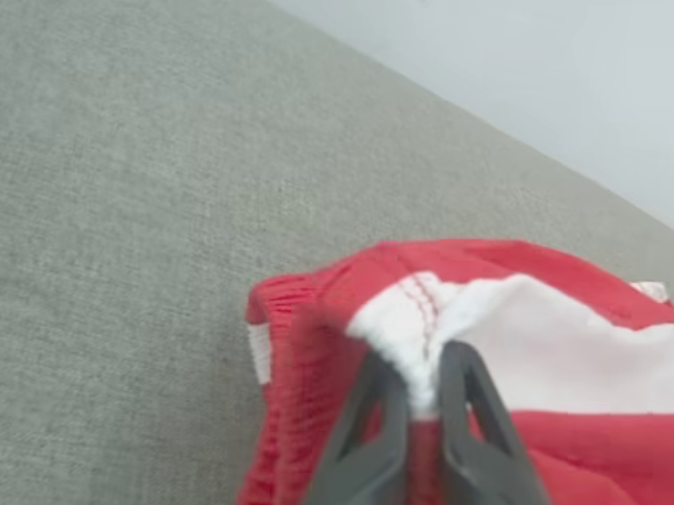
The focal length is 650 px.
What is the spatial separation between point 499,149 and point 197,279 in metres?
0.271

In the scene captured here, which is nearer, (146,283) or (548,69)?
(146,283)

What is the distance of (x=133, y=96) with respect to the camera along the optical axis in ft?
0.791

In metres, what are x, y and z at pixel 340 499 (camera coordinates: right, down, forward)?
(0.000, 0.028, 0.071)

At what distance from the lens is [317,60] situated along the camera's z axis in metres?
0.356

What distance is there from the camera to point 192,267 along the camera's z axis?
20.1 centimetres

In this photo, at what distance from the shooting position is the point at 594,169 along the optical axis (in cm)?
70.1

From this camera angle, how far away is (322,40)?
0.385 metres

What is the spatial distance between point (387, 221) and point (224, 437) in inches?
5.17

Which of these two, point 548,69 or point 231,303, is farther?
point 548,69

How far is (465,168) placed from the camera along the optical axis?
361 mm

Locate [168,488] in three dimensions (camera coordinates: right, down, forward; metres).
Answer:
(-0.041, 0.057, 0.155)

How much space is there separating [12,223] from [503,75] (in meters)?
0.528

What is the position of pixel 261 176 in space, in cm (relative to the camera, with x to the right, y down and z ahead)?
(-2.7, -2.8, 24.8)

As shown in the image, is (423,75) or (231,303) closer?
(231,303)

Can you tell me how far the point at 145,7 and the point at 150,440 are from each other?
19.9 cm

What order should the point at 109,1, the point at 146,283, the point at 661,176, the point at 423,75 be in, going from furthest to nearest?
1. the point at 661,176
2. the point at 423,75
3. the point at 109,1
4. the point at 146,283

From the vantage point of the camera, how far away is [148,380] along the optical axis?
0.170 metres

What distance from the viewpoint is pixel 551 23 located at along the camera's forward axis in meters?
0.591

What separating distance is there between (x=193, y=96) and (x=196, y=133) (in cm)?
2.2

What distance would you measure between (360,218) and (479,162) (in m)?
0.138

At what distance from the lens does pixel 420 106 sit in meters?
0.388

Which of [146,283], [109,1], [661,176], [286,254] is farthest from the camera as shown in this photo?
[661,176]
